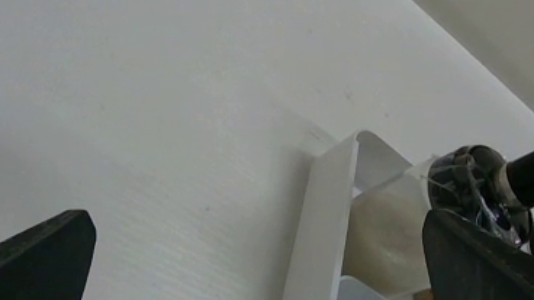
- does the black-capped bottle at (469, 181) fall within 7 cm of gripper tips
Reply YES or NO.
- NO
